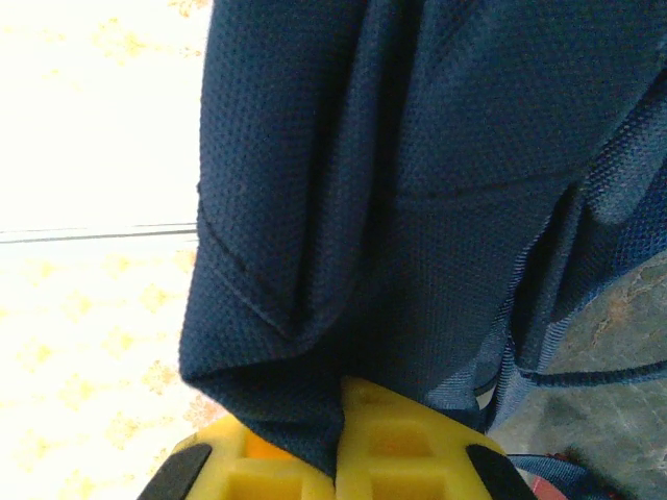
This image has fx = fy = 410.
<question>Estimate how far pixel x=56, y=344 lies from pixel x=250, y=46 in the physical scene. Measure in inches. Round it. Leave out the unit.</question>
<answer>31</answer>
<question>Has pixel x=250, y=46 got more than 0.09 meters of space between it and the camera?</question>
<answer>no</answer>
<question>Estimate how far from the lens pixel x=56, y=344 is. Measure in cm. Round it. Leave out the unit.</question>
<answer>67</answer>
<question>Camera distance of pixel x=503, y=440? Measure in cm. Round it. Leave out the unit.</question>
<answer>35</answer>
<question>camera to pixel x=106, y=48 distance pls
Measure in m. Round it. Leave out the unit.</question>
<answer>0.40</answer>
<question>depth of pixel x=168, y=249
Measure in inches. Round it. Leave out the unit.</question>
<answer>31</answer>
